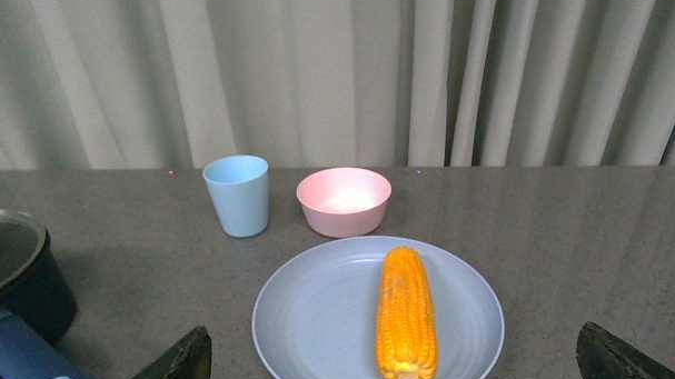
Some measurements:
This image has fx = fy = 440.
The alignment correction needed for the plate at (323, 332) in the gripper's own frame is 0.04 meters left and 0.21 meters down.
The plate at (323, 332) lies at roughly 0.41 meters from the camera.
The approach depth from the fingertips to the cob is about 0.21 meters.
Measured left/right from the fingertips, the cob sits 0.03 meters right.
